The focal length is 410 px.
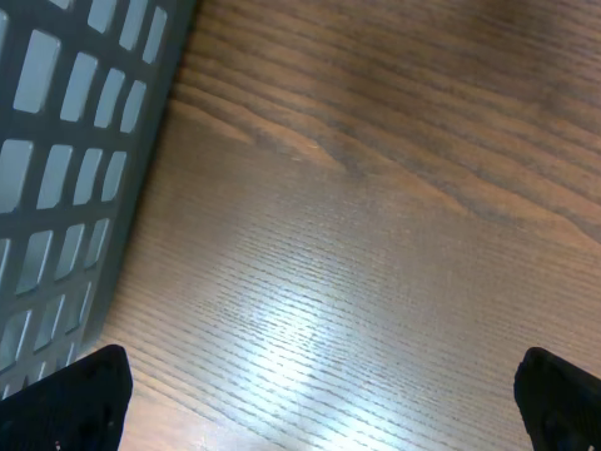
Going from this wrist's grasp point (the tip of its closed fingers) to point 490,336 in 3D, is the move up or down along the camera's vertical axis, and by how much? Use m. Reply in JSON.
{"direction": "down", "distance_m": 0.032}

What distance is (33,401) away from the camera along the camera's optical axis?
0.235ft

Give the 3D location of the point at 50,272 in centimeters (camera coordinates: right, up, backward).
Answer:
(-11.1, -2.1, -18.4)

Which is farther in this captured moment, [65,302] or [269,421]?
[269,421]

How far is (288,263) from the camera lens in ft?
0.838

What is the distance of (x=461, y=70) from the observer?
0.752 feet

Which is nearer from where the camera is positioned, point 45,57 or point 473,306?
point 45,57

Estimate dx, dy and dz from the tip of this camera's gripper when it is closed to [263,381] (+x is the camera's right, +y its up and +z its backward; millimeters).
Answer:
(-27, -67, -169)

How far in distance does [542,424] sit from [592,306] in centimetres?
18.6

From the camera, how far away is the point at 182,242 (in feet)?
0.875

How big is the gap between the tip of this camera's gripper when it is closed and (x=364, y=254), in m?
0.157

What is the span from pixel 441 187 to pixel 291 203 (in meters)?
0.091

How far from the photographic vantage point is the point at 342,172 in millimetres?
245

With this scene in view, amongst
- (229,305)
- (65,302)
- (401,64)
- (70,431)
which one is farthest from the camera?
(229,305)

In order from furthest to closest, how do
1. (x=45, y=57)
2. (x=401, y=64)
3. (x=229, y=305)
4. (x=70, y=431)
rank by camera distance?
1. (x=229, y=305)
2. (x=401, y=64)
3. (x=45, y=57)
4. (x=70, y=431)

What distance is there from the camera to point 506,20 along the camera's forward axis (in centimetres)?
22.3

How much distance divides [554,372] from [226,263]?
0.208 meters

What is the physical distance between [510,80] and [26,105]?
0.231 m

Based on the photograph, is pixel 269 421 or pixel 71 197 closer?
pixel 71 197

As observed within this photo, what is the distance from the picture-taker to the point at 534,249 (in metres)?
0.229

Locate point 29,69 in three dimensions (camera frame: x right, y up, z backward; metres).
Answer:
(-0.087, 0.050, -0.133)

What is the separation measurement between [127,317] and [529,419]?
254 mm

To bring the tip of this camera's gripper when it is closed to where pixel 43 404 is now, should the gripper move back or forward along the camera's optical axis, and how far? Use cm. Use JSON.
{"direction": "back", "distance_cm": 2.2}

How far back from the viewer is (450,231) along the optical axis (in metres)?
0.237

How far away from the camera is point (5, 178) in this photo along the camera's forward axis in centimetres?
13.9

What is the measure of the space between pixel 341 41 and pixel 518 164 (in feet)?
0.414

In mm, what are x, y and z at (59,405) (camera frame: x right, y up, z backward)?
(-45, -33, -77)
